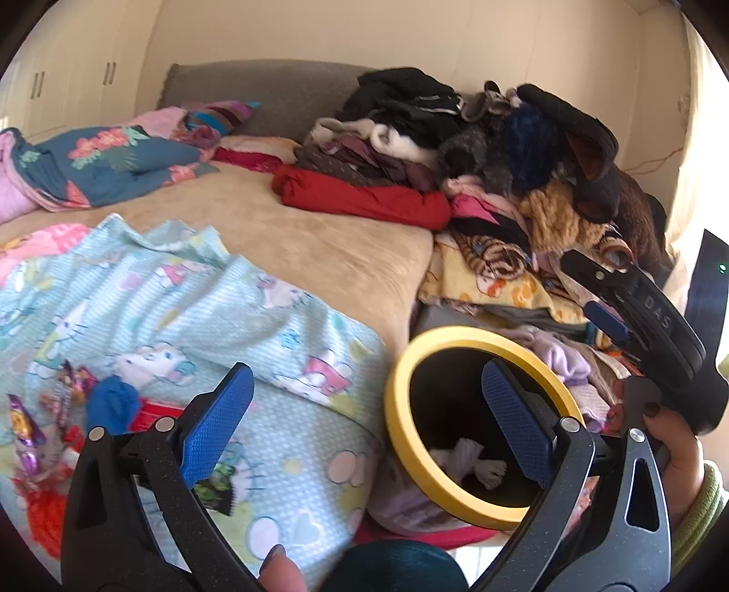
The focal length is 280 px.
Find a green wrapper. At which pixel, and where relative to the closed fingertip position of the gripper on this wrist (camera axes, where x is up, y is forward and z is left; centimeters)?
(214, 492), offset (-11.1, 1.0, 10.7)

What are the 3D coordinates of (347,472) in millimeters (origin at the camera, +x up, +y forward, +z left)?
(-160, 208, 15)

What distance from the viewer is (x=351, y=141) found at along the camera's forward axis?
786 mm

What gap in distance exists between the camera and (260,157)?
1.055m

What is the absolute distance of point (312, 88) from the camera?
1.182 metres

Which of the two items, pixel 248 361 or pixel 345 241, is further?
pixel 345 241

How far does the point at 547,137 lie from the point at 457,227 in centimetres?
42.8

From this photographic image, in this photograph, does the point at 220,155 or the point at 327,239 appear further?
the point at 220,155

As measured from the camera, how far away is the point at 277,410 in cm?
22.7

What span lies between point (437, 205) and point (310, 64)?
121.7 cm

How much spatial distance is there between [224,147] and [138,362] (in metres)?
1.272

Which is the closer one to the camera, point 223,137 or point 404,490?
point 404,490

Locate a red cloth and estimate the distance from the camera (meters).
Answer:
(365,201), 0.741 meters

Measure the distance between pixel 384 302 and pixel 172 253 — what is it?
1.168 ft

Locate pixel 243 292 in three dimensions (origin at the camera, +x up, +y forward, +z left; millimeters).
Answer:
(-3, 335, 153)

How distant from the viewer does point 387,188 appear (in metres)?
0.791

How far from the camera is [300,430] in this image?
0.714ft

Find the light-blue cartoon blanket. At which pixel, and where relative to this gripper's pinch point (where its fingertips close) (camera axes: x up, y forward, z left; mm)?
[192, 310], offset (11, 150, 199)

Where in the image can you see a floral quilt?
(105, 160)

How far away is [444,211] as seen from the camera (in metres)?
0.812

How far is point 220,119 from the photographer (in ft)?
3.743
